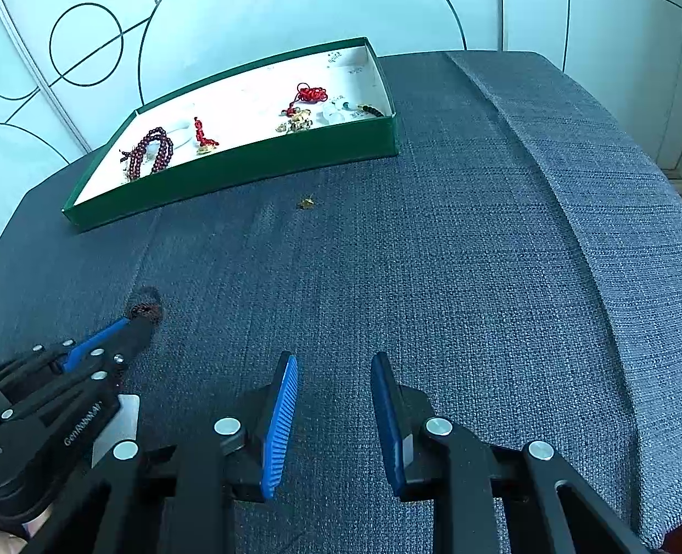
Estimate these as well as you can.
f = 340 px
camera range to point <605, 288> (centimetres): 15
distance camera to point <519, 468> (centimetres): 6
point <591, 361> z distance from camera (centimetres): 13
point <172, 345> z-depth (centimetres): 18
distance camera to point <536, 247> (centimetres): 17
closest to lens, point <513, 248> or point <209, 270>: point <513, 248>
